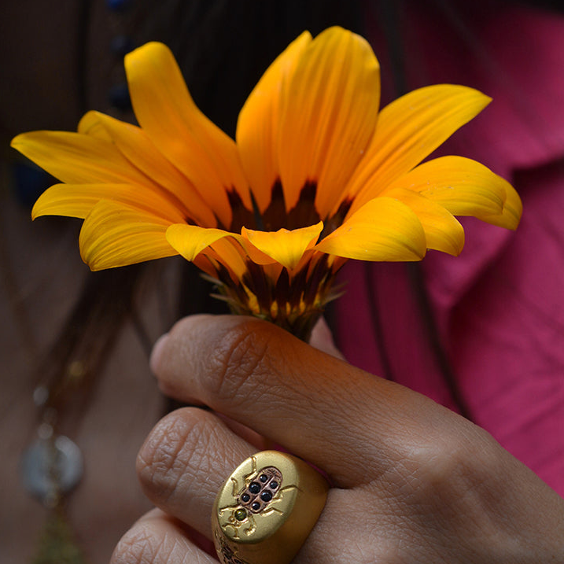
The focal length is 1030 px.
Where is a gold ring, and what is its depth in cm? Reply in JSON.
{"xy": [266, 515], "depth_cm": 15.1}
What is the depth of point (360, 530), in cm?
15.6
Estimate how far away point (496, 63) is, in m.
0.280
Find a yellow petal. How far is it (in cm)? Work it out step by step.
Pixel: (327, 116)
Edges: (319, 215), (346, 30)
Size in the image = sqrt((346 - 319)^2 + (215 - 30)^2) = 187 px
Actual size: about 2.9 cm
Distance = focal length * actual size / size in the image = 1030 * 2.9 / 187 = 16.0 cm
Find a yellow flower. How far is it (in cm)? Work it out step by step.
Pixel: (272, 178)
Edges: (16, 148), (506, 182)
Size in the image = sqrt((506 - 16)^2 + (182 - 148)^2) = 491 px
Actual size: about 7.6 cm
Distance = focal length * actual size / size in the image = 1030 * 7.6 / 491 = 15.9 cm
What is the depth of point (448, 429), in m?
0.159
